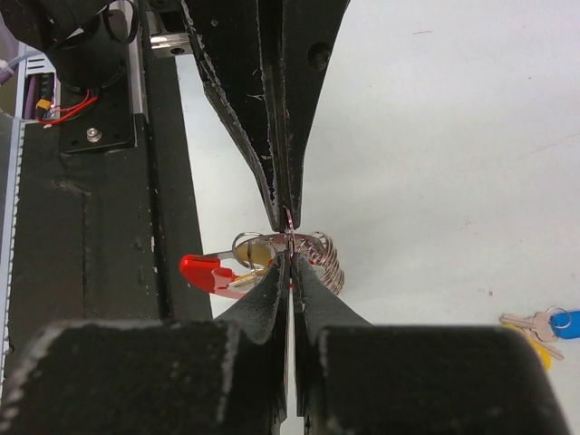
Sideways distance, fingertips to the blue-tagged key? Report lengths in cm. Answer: Right by 23.7 centimetres
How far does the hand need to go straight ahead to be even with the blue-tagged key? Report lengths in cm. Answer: Around 4.1 centimetres
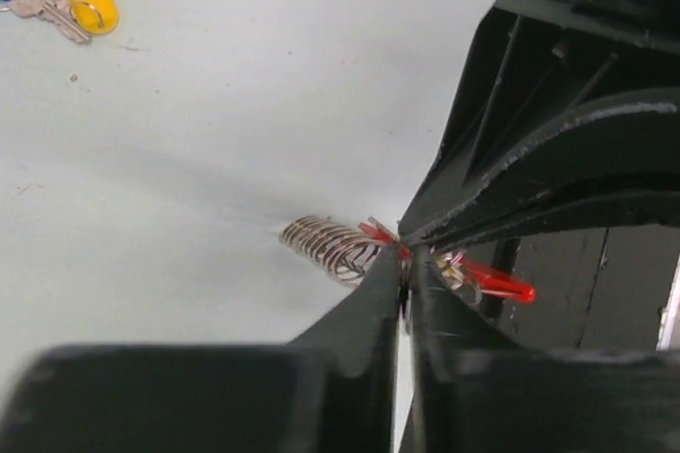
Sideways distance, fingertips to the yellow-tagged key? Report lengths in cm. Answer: Left by 17.8 centimetres
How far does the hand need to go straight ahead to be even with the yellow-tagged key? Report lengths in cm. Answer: Around 18.8 centimetres
